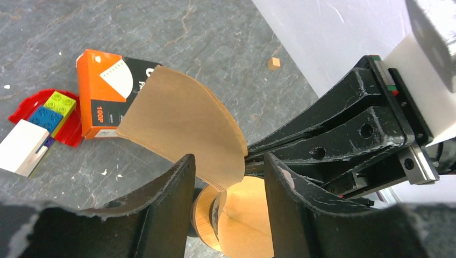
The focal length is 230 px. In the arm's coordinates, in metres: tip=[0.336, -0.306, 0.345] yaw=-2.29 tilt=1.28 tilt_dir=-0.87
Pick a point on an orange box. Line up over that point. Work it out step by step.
Orange box: pixel (113, 74)
Going straight down, the gripper lands at: (205, 170)
Error right in the image ~ -0.092 m
Error up in the image ~ 0.187 m
Image right, in the arm's axes = (cos(yaw), sin(yaw)) = (cos(-2.29), sin(-2.29)) = (-0.659, -0.752)
Image up, in the arm's axes = (-sin(yaw), cos(yaw)) = (0.752, -0.659)
Move = error right * image right + error up * image up = -0.092 * (-0.659, -0.752) + 0.187 * (0.752, -0.659) = (0.201, -0.054) m
Goal = tip + move = (0.336, -0.306) + (0.201, -0.054) = (0.537, -0.360) m
Distance to move = sqrt(0.201**2 + (-0.054)**2) = 0.208 m
Lined up already (within 0.02 m)? 0.208 >= 0.02, so no
